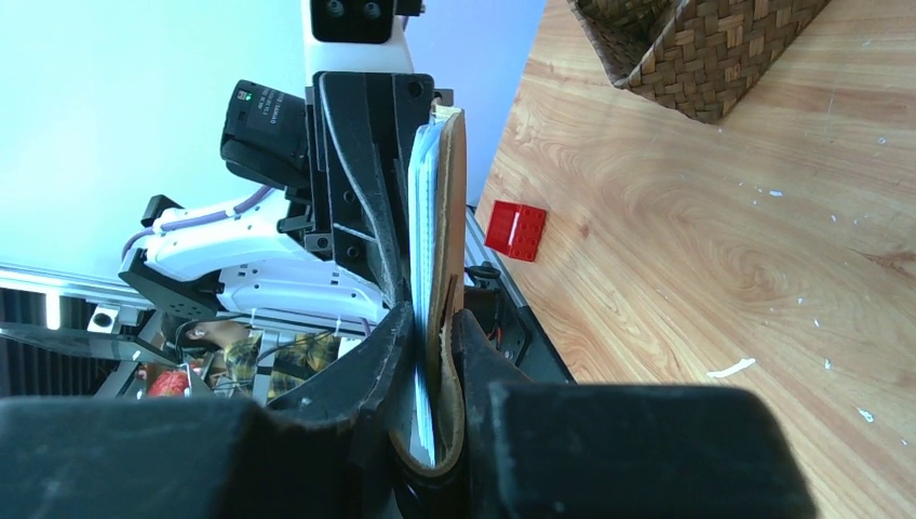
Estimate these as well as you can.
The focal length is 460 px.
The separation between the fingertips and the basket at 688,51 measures 24.2 centimeters.
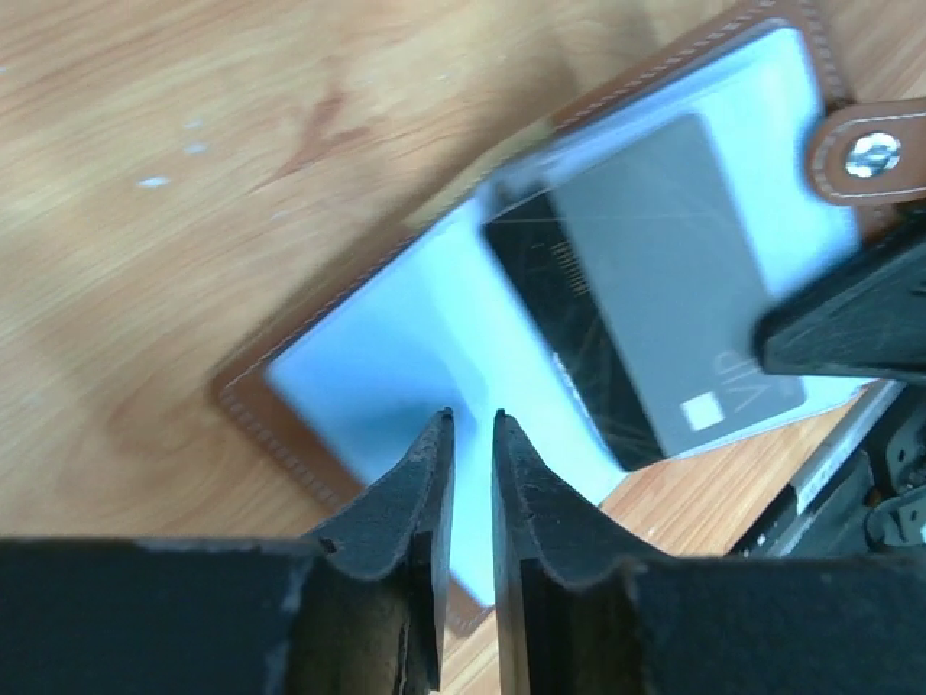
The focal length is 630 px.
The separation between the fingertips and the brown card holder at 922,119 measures 11.3 centimeters.
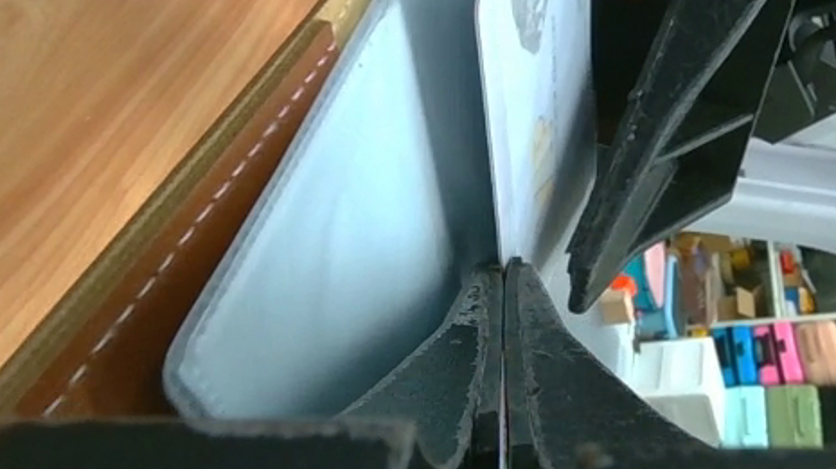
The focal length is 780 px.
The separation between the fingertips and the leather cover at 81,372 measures 8.5 centimeters.
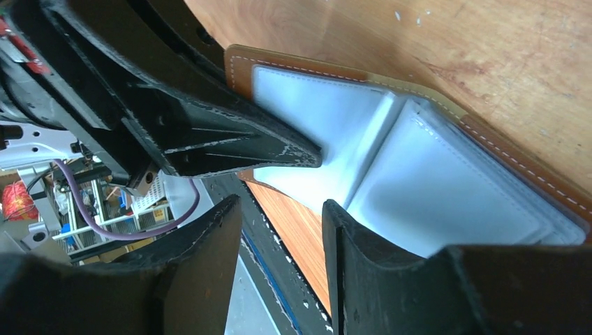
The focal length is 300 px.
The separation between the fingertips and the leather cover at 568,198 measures 10.8 centimeters.
